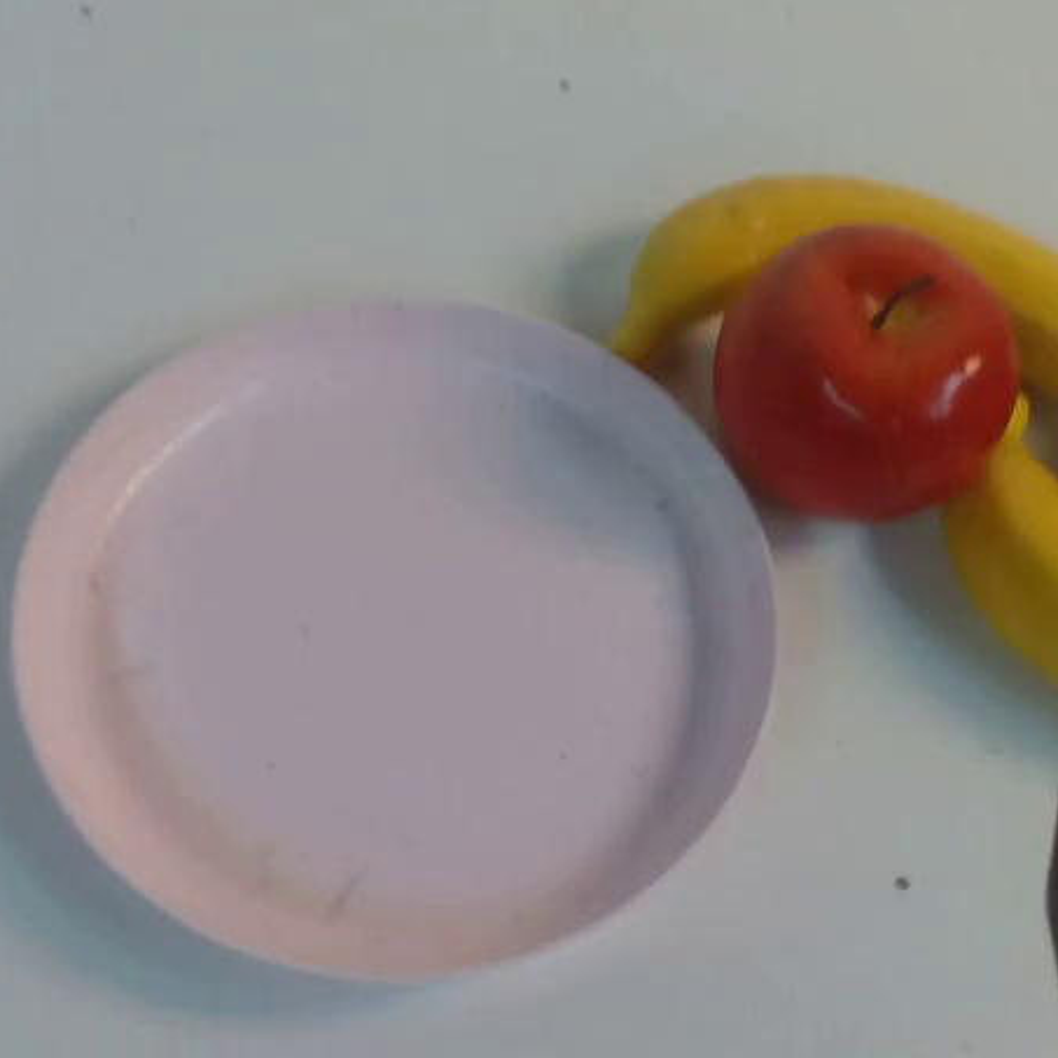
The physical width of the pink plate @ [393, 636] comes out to 184 millimeters.
